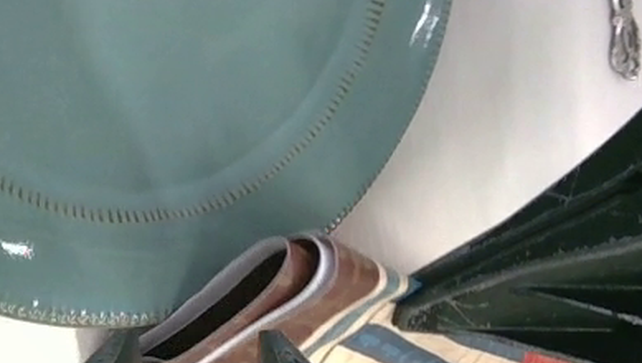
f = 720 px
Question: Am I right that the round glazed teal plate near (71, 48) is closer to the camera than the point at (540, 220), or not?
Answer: Yes

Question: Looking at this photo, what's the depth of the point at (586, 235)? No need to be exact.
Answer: 21 cm

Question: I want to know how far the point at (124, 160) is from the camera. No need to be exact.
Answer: 19 cm

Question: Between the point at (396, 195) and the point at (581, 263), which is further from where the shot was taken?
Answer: The point at (396, 195)

